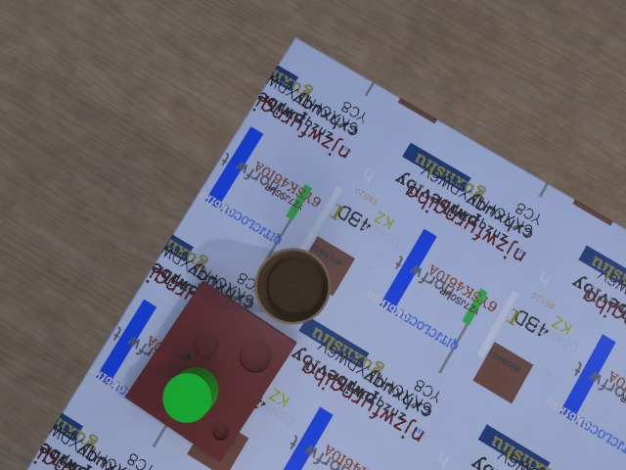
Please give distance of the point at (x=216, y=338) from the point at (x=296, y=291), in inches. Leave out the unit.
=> 4.4
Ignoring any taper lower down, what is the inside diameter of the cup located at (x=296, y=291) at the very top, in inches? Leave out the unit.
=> 3.0
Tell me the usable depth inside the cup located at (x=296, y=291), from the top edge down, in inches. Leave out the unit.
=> 3.7
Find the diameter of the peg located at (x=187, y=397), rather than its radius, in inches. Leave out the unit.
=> 2.1
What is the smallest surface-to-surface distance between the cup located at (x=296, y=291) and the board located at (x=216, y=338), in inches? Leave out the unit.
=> 0.8
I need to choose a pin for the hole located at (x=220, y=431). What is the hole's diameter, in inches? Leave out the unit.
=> 0.8
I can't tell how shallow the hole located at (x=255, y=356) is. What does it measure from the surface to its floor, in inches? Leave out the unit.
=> 0.3
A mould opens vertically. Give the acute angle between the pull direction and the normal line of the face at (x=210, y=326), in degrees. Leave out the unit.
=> 0
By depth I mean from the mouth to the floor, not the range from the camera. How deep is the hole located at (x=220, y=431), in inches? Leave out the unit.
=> 0.3
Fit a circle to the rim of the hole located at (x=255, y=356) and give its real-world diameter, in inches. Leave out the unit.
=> 1.5
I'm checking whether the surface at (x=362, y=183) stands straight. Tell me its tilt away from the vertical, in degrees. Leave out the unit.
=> 90
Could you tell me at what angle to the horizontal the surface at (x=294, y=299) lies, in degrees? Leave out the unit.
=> 0
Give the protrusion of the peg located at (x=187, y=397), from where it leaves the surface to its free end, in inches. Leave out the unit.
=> 1.9
